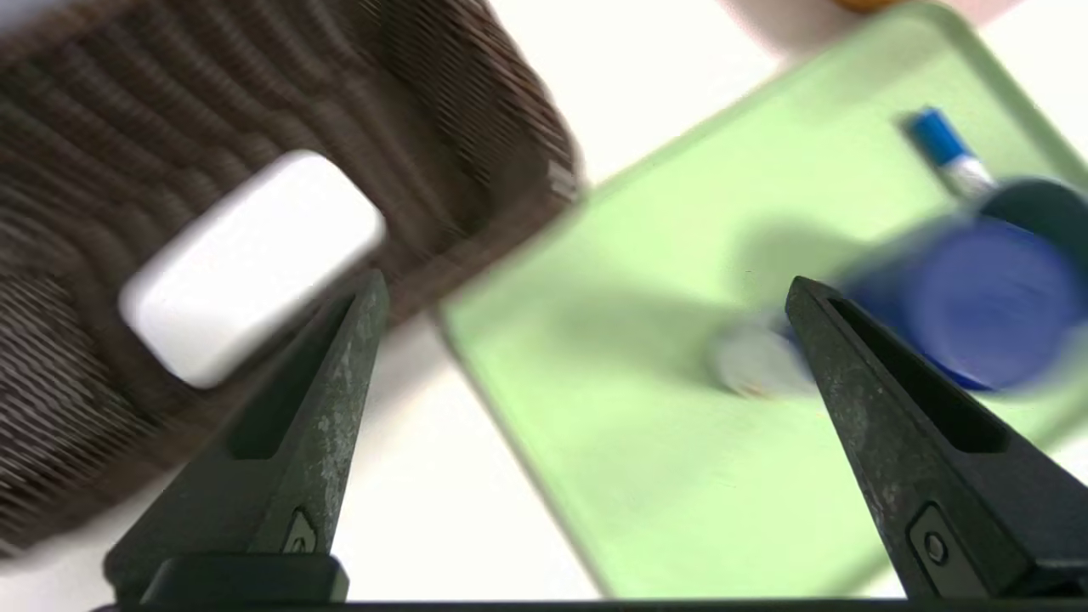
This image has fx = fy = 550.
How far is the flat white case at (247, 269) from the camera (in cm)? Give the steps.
Real size: about 13.2 cm
Edge pixels: (151, 350), (352, 183)
Apparent size = sqrt((352 - 151)^2 + (350 - 183)^2) = 261 px
Distance from the camera = focal length * real size / apparent size = 550 * 13.2 / 261 = 27.8 cm
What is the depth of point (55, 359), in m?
0.283
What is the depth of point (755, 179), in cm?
34.2
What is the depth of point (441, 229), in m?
0.316
